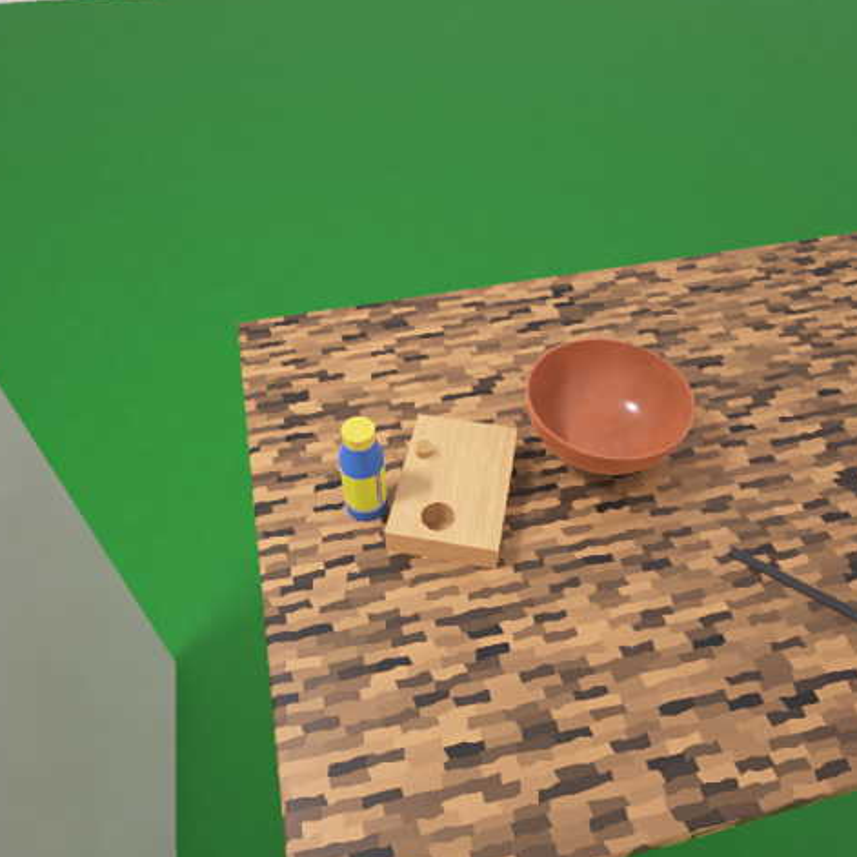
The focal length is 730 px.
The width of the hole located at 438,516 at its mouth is 3 centimeters.
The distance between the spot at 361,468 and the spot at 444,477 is 10 centimeters.
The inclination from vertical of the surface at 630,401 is 46°.
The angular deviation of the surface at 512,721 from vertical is 90°.
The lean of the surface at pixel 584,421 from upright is 88°.
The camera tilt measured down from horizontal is 49°.
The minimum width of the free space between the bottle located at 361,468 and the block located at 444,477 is 1 centimeter.
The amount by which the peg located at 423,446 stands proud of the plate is 1 centimeter.
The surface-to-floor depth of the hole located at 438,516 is 3 centimeters.
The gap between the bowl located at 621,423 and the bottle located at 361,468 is 16 centimeters.
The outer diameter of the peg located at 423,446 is 2 centimeters.
